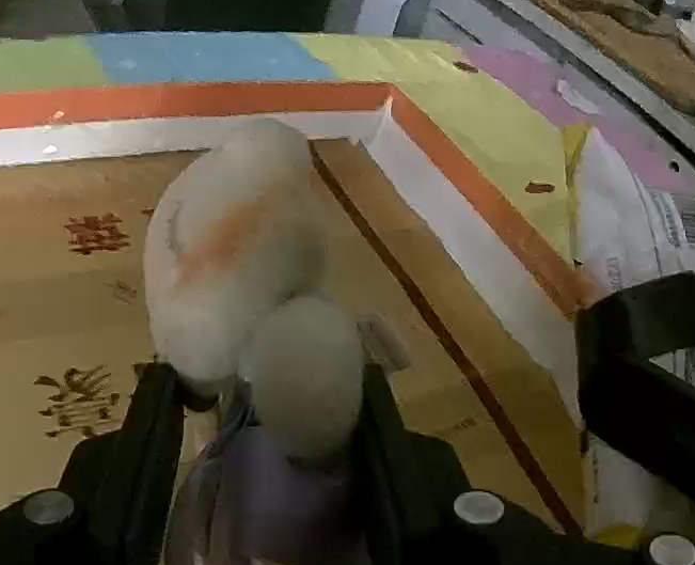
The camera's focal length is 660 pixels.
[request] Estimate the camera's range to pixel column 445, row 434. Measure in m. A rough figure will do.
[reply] Close to 0.20 m.
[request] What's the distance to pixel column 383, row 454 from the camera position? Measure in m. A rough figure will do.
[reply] Close to 0.10 m.
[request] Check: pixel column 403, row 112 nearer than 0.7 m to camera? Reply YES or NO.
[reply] YES
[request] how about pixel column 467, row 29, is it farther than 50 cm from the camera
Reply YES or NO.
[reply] YES
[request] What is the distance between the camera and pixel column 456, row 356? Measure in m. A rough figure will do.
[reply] It's 0.23 m away.
